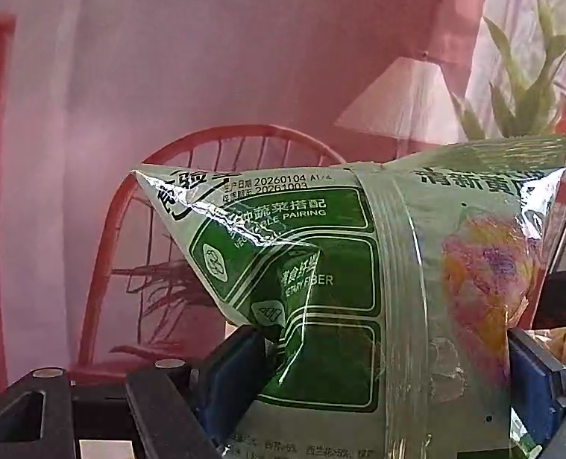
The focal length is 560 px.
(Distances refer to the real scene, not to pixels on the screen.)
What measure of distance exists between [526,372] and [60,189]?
23.46 inches

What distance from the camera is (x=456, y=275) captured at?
0.13 m

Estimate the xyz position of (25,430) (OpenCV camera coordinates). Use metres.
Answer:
(-0.048, 0.036, 0.090)

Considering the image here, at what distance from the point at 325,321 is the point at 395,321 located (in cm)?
1.6

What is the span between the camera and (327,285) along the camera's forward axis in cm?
13.0

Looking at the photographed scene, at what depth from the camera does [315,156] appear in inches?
29.62

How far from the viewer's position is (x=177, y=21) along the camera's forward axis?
1.984 feet

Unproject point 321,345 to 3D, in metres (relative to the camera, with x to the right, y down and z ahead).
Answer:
(0.008, 0.027, 0.127)

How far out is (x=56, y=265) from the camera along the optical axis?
643 mm

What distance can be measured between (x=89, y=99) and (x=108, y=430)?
1.837 feet

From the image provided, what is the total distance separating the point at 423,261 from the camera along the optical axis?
0.423ft

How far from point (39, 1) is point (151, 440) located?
1.883 feet

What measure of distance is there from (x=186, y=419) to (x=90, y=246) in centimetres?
61.2

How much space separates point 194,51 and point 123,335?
1.236 ft

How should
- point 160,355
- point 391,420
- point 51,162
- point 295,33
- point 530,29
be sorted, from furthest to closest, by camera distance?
point 530,29
point 160,355
point 295,33
point 51,162
point 391,420

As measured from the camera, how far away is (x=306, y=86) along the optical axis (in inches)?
27.89

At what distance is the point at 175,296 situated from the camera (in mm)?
735

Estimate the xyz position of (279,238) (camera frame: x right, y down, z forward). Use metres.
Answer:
(-0.001, 0.002, 0.139)

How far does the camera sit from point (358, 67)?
731mm

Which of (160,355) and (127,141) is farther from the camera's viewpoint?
(160,355)

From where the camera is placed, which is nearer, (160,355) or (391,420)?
(391,420)

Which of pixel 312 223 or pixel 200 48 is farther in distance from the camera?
pixel 200 48

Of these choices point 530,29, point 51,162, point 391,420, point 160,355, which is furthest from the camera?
point 530,29
